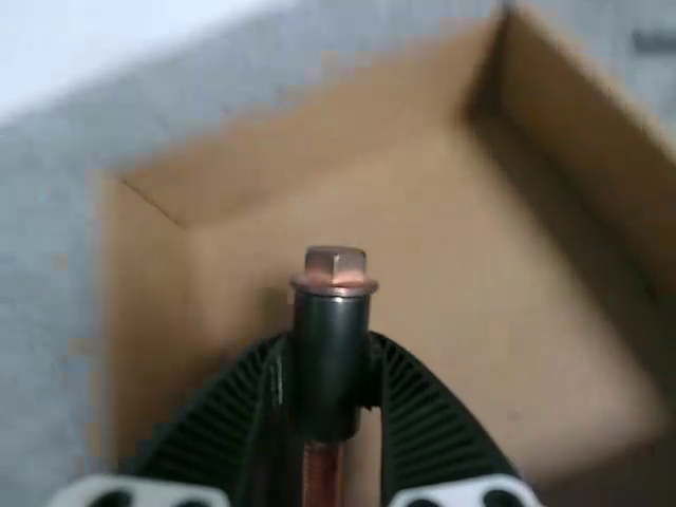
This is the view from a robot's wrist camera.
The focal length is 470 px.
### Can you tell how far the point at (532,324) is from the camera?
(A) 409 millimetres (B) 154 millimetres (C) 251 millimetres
B

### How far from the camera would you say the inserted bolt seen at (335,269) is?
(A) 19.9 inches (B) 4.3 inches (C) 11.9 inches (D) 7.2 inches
B

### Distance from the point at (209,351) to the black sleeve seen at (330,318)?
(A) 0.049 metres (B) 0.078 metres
B

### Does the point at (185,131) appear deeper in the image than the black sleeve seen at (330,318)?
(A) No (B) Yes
B

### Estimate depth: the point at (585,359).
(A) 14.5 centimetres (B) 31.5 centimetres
A

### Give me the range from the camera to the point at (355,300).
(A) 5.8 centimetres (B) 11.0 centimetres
B

